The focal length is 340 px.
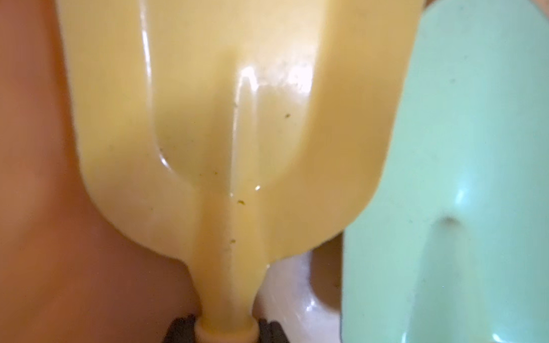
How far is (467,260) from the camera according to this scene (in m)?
0.100

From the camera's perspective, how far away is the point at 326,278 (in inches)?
3.78

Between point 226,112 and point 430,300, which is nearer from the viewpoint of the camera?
point 226,112

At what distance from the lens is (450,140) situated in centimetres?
9.4

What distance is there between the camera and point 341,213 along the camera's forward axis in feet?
0.271

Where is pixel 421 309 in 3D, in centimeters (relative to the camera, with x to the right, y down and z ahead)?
(3.8, 3.4, 9.9)

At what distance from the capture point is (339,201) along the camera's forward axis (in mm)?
82

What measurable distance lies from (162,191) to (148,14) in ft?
0.117

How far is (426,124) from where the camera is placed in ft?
0.298

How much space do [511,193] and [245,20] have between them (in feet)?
0.268

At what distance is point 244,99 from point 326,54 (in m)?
0.020

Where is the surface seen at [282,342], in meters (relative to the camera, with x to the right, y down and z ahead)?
(0.001, 0.039, 0.087)

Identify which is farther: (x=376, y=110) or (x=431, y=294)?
(x=431, y=294)

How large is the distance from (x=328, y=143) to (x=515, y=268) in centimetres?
6.4

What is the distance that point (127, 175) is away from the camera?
70mm

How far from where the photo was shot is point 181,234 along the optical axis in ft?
0.248

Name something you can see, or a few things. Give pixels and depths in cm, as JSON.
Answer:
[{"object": "pale green shovel", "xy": [492, 165], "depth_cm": 9.7}, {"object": "yellow shovel", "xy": [242, 35], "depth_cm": 7.0}]
